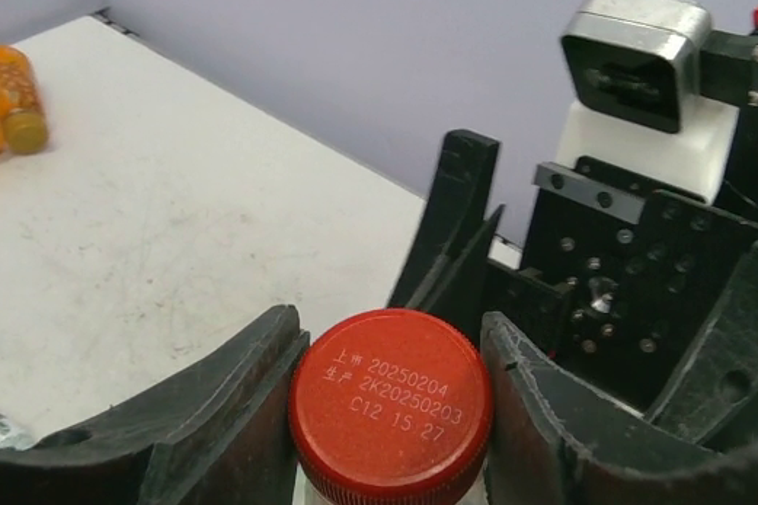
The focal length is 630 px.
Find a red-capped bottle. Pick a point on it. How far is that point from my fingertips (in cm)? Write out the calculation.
Where the fingertips would meet: at (390, 322), depth ≈ 14.9 cm
Red-capped bottle: at (392, 396), depth ≈ 11.4 cm
Ahead = object depth - fingertip depth = 11.4 - 14.9 = -3.5 cm
Right of the fingertips ≈ 0.1 cm
Down from the fingertips ≈ 0.9 cm
Distance = sqrt(ahead^2 + right^2 + down^2) = sqrt((-3.5)^2 + 0.1^2 + 0.9^2) = 3.6 cm
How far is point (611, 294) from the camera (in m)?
0.234
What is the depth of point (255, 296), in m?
0.628
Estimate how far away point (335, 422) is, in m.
0.110
